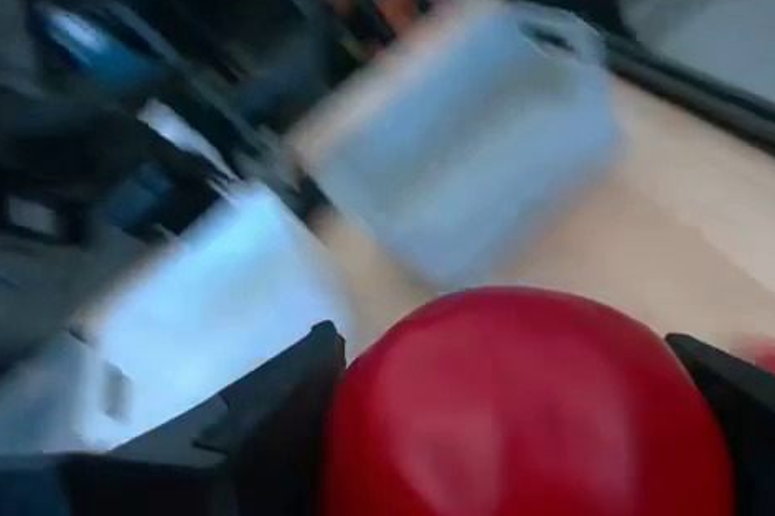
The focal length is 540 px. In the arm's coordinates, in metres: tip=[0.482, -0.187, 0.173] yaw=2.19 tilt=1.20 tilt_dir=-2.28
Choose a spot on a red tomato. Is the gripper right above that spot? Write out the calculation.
Red tomato: pixel (525, 442)
Spot straight below the gripper: below the image
Offset right in the image: about 0.011 m
Offset up in the image: about -0.033 m (measured parallel to the ground, though from here the point appears above the landing spot)
Image right, in the arm's axes = (cos(yaw), sin(yaw)) = (cos(2.19), sin(2.19)) = (-0.580, 0.814)
Image up, in the arm's axes = (-sin(yaw), cos(yaw)) = (-0.814, -0.580)
Move = offset right * image right + offset up * image up = 0.011 * (-0.580, 0.814) + (-0.033) * (-0.814, -0.580) = (0.020, 0.028) m
Target = tip + move = (0.482, -0.187) + (0.020, 0.028) = (0.502, -0.159) m
Length of the move = sqrt(0.020^2 + 0.028^2) = 0.034 m
Lined up (within 0.02 m)? 0.034 >= 0.02, so no
